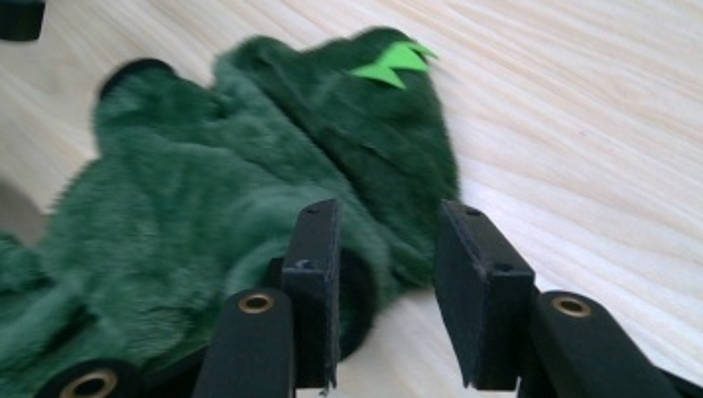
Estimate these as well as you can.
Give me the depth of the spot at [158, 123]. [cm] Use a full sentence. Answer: The spot at [158, 123] is at a depth of 18.3 cm.
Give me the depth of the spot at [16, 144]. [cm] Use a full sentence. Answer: The spot at [16, 144] is at a depth of 23.4 cm.
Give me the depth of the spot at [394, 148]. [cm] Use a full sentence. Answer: The spot at [394, 148] is at a depth of 16.7 cm.
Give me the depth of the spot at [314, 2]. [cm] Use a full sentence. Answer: The spot at [314, 2] is at a depth of 25.6 cm.
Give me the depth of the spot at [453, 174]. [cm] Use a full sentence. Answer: The spot at [453, 174] is at a depth of 17.8 cm.
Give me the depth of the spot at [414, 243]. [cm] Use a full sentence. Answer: The spot at [414, 243] is at a depth of 17.2 cm.
